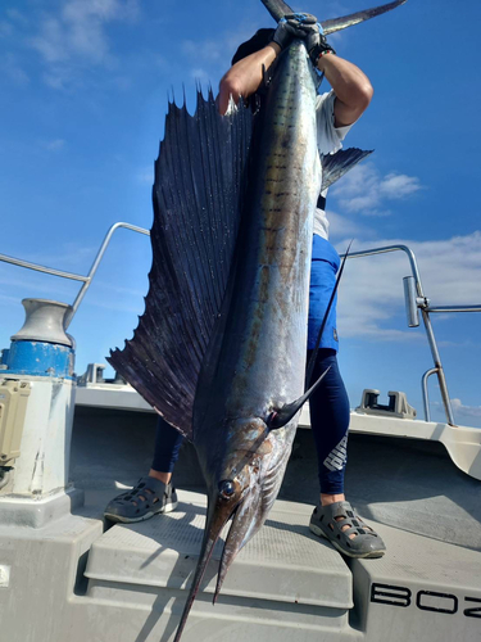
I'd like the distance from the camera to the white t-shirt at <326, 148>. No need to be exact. 8ft
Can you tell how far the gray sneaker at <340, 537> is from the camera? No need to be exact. 6ft
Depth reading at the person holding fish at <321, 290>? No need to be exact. 7ft
